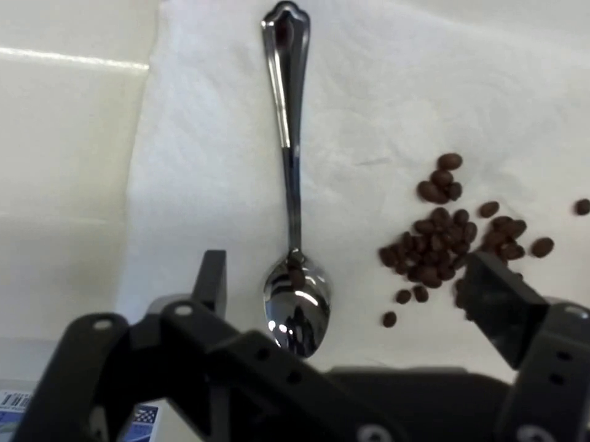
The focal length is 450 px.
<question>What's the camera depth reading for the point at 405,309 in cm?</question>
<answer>About 25.6 cm from the camera.</answer>
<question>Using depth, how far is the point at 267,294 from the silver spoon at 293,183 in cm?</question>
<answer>Best guess: 6.1 cm.</answer>
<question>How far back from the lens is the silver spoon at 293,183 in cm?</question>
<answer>About 21.7 cm.</answer>
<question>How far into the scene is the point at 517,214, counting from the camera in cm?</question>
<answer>About 23.8 cm from the camera.</answer>
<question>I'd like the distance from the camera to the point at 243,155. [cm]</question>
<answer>I'd estimate 21.0 cm.</answer>
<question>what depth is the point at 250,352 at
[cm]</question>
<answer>9.1 cm or so.</answer>
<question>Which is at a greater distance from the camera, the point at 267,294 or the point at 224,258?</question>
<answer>Probably the point at 267,294.</answer>
